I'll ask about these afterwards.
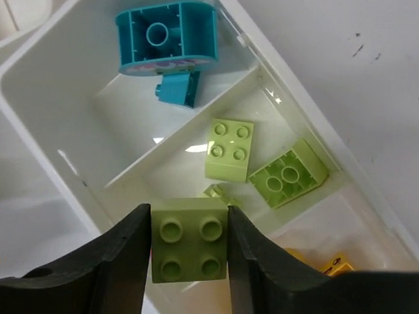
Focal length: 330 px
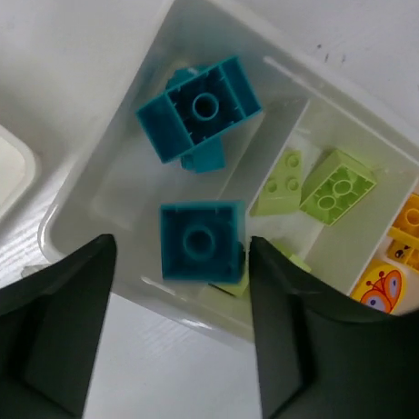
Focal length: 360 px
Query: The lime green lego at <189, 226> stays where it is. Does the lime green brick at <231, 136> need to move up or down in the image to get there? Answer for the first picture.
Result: down
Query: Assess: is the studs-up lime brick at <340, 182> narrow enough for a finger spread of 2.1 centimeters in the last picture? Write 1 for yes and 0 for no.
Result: 0
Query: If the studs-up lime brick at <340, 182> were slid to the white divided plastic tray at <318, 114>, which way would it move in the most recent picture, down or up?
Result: up
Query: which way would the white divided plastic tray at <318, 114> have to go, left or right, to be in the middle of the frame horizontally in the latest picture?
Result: left
